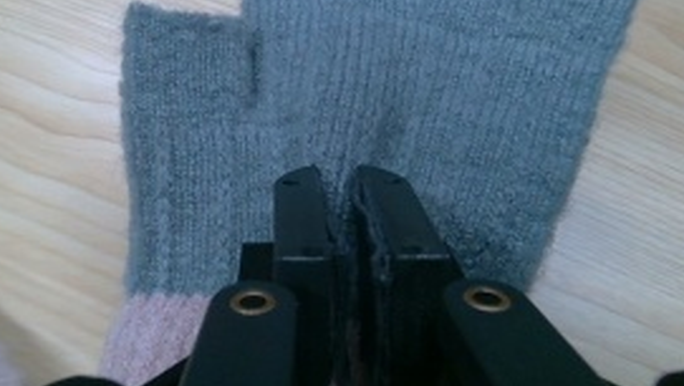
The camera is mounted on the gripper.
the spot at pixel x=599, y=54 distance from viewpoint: 12.6 cm
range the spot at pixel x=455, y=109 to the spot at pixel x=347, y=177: 3.0 cm
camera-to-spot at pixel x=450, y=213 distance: 13.3 cm
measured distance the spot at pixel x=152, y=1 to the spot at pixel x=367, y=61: 11.3 cm
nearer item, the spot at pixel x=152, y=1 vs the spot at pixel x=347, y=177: The spot at pixel x=347, y=177
